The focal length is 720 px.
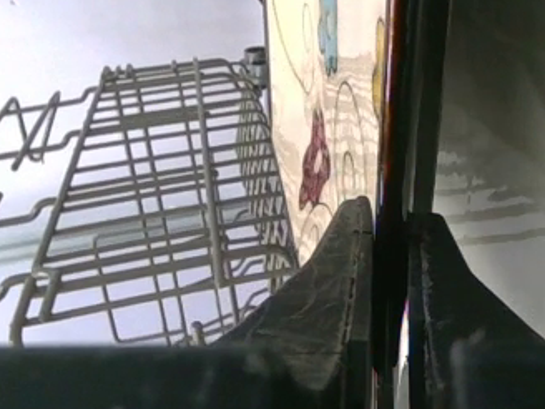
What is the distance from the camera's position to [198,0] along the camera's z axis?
741mm

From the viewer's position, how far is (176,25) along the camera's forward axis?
30.32 inches

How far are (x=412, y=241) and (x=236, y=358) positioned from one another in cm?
8.7

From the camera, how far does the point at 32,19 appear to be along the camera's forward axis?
2.419 ft

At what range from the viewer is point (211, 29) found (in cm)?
78.4

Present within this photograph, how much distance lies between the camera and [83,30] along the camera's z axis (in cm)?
76.0

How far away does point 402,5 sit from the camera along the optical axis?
102 mm

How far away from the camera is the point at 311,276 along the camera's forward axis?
105 mm

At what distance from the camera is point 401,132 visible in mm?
111

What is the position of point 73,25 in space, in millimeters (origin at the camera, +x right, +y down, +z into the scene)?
(-194, -180, 752)

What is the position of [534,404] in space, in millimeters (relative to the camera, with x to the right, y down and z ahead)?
(12, 9, 32)

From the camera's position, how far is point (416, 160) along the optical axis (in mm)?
113

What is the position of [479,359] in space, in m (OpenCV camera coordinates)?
(0.010, 0.007, 0.034)
